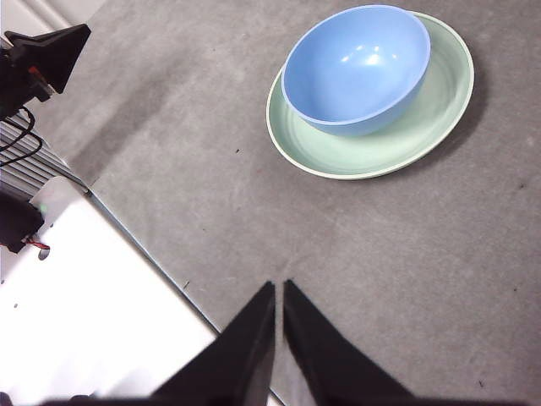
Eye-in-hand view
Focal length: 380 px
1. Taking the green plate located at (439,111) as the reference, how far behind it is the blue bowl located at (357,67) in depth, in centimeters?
5.4 centimetres
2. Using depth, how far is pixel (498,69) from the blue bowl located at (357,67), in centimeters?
13.1 centimetres
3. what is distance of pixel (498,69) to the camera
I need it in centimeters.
35.5 centimetres
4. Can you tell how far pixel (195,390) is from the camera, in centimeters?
6.8 centimetres
